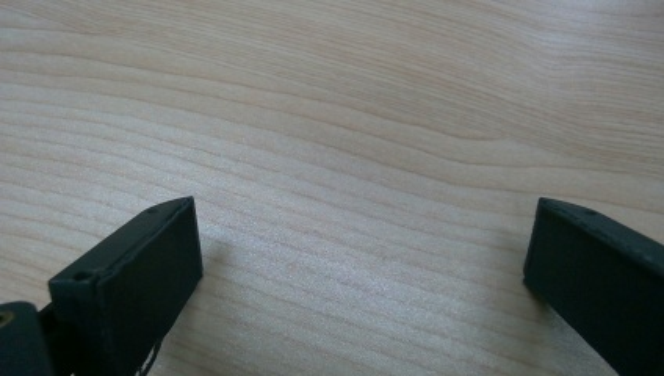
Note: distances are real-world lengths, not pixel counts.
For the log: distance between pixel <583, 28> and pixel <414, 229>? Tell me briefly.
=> distance from pixel <583, 28> to pixel <414, 229> is roughly 120 millimeters
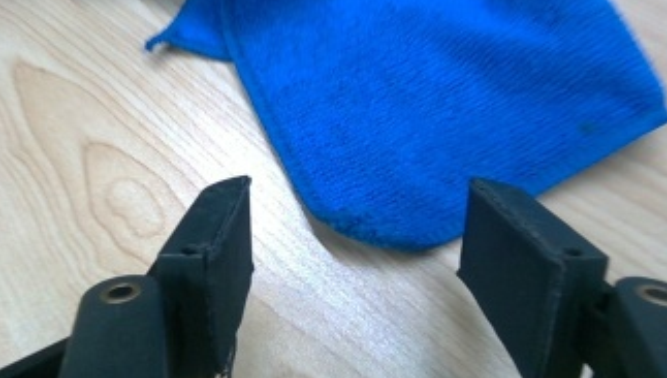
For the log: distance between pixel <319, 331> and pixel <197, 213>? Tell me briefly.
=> distance from pixel <319, 331> to pixel <197, 213> is roughly 51 millimeters
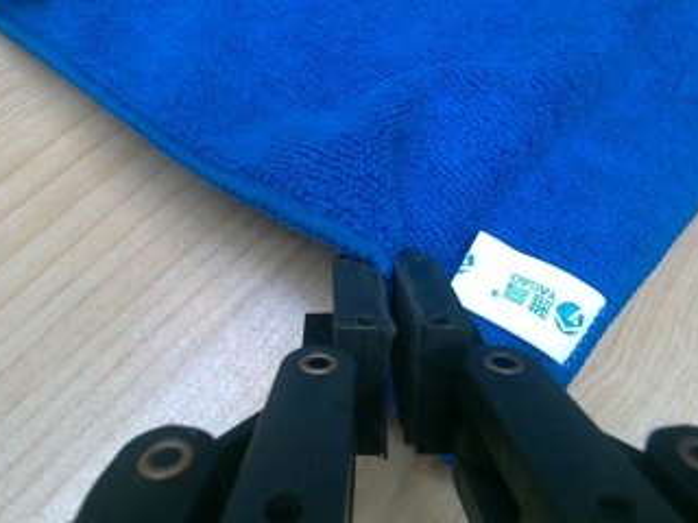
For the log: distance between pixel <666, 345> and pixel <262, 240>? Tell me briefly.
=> distance from pixel <666, 345> to pixel <262, 240> is roughly 107 millimeters
